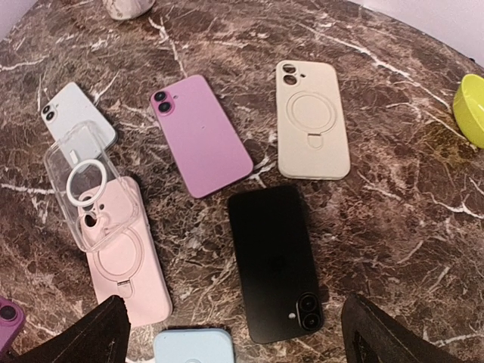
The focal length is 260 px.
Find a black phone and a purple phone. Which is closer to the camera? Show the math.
Black phone: at (269, 231), depth ≈ 23.8 cm
Purple phone: at (210, 155), depth ≈ 26.2 cm
Compare the depths: 23.8 < 26.2
Closer to the camera: black phone
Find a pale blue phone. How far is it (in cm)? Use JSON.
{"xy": [192, 345], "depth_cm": 20.2}
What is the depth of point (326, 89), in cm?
27.7
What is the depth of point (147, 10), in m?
0.360
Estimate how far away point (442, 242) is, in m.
0.227
